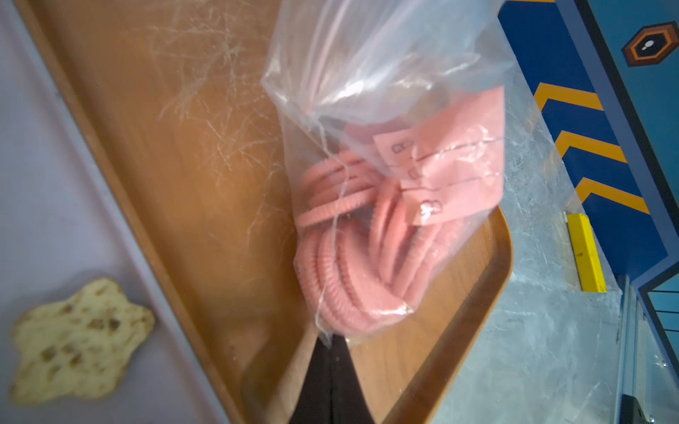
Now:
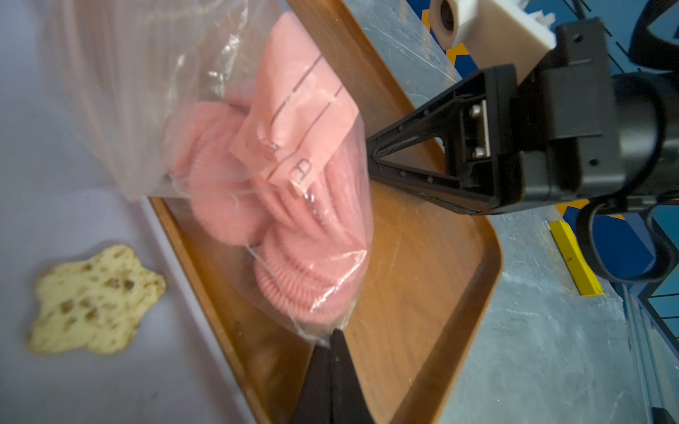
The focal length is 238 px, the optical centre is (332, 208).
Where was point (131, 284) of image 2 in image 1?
[116, 323]
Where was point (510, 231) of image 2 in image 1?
[524, 226]
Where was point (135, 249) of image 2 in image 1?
[119, 283]
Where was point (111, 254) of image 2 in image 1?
[93, 292]
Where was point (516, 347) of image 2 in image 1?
[508, 347]
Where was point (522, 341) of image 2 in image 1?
[515, 341]
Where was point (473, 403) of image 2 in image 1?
[457, 404]
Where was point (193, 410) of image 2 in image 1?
out of view
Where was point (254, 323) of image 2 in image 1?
[248, 348]
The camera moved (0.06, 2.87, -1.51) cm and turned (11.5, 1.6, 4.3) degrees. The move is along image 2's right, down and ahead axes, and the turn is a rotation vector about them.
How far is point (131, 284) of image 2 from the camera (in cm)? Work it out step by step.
In image 1: (116, 323)
Lens distortion: small
Without the rotation = (116, 323) rotated by (-11.5, -1.6, -4.3) degrees = (84, 414)
Parallax in y = 414 - 284 = 130 px
Pixels from centre = 414 - 208 = 206 px
Depth = (focal length * move down - pixels from centre * move ahead) / parallax = (238 * 2.87 - 206 * (-1.51)) / 130 = (683.06 - (-311.06)) / 130 = 994.12 / 130 = 7.6 cm
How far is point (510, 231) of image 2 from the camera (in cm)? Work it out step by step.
In image 1: (524, 226)
Lens distortion: small
Without the rotation = (524, 226) rotated by (-11.5, -1.6, -4.3) degrees = (521, 260)
Parallax in y = 260 - 231 = 29 px
Pixels from centre = 260 - 208 = 52 px
Depth = (focal length * move down - pixels from centre * move ahead) / parallax = (238 * 2.87 - 52 * (-1.51)) / 29 = (683.06 - (-78.52)) / 29 = 761.58 / 29 = 26.3 cm
